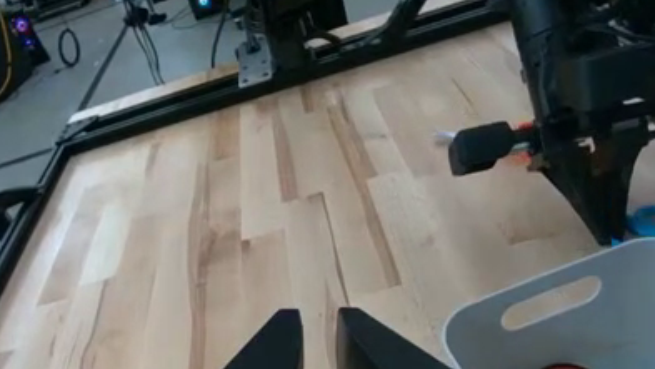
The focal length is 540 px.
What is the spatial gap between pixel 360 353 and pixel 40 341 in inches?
19.11

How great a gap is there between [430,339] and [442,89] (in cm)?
37.4

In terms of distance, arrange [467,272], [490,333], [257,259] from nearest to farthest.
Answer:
[490,333], [467,272], [257,259]

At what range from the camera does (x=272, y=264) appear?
0.485 meters

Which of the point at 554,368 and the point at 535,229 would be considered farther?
the point at 535,229

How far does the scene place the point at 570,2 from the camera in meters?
0.405

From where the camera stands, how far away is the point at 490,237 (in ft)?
1.473

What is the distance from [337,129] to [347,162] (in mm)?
78

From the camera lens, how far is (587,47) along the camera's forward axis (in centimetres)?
40.3

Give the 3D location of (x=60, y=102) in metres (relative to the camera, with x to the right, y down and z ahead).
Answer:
(-1.979, -0.611, 3.877)

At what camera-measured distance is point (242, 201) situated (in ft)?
1.907

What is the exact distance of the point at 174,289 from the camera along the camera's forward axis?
487 millimetres

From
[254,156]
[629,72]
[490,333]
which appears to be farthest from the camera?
[254,156]

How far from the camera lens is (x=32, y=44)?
185.78 inches

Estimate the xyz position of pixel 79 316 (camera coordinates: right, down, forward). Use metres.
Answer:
(-0.238, 0.125, 0.485)

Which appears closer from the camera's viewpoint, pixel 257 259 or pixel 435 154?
pixel 257 259

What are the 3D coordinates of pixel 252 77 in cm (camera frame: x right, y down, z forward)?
(-11.2, -15.6, 80.4)

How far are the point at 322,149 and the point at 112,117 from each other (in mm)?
406

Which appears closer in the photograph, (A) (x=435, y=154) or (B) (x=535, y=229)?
(B) (x=535, y=229)

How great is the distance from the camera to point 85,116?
0.881 metres

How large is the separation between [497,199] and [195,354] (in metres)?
0.289

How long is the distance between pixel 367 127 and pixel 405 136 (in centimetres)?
5.4

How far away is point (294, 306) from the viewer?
435 mm
